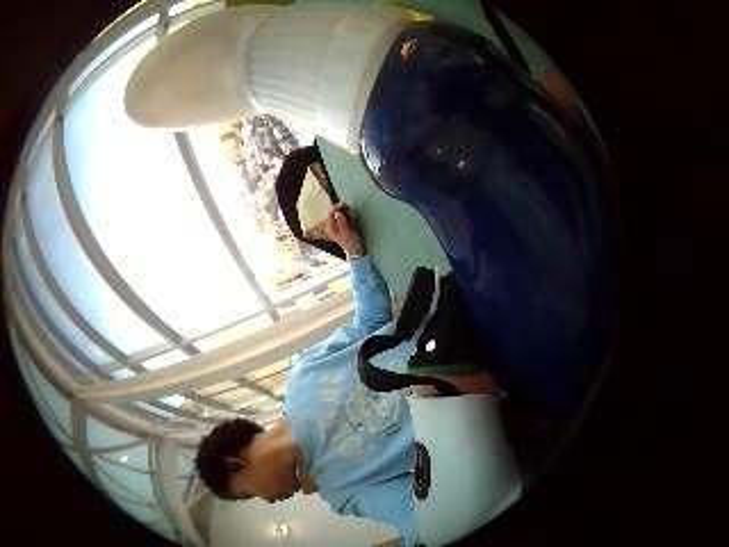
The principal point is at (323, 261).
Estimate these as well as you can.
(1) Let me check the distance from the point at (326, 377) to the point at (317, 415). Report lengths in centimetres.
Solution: 10.7cm
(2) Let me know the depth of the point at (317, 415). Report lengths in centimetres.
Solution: 34.0cm
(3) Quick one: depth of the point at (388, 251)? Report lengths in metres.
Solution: 0.351m
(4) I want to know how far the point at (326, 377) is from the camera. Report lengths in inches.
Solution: 16.6in
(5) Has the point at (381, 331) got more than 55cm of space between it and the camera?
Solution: No
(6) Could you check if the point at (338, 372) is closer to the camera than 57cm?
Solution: Yes
